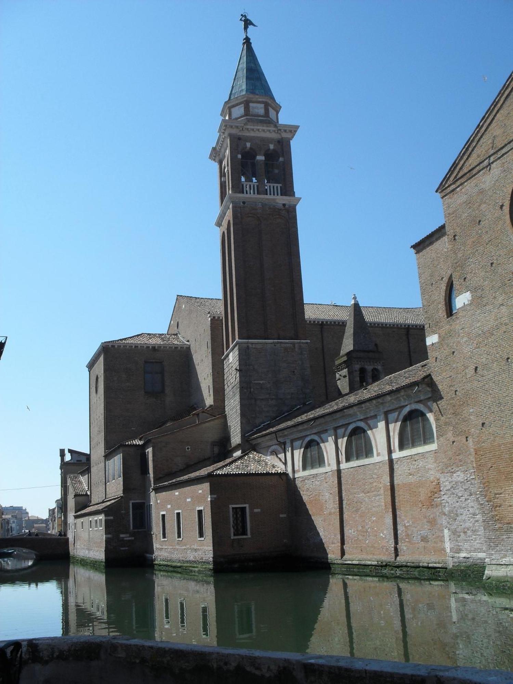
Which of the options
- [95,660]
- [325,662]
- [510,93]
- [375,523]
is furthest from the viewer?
[375,523]

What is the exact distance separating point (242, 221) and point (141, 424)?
42.2 ft

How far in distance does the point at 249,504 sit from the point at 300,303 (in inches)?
430

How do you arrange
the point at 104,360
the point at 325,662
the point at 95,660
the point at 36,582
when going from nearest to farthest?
the point at 325,662 → the point at 95,660 → the point at 36,582 → the point at 104,360

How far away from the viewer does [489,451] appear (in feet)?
43.5

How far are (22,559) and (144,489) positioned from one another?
632 inches

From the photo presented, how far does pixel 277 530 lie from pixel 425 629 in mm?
13875

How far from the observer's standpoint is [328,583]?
16.8 m

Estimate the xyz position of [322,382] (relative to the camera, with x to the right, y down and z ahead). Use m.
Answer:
(3.40, 2.09, 34.16)

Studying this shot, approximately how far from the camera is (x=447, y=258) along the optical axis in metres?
15.9

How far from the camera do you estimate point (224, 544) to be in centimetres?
2178

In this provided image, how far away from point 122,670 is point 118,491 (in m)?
27.5

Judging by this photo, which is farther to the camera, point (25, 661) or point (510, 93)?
point (510, 93)

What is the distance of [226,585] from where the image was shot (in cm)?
1814

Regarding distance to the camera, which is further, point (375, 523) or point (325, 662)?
point (375, 523)

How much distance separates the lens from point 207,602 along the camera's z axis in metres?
14.7

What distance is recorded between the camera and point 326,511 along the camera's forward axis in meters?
21.1

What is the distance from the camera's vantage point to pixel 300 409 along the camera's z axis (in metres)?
27.3

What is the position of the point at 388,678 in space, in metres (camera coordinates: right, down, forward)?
(0.75, 1.91, 3.76)

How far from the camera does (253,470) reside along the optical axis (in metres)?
23.6

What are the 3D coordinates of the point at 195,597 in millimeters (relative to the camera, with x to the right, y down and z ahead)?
(-1475, 6134, 15875)

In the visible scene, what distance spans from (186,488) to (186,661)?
20214 mm

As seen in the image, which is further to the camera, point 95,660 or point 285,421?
point 285,421
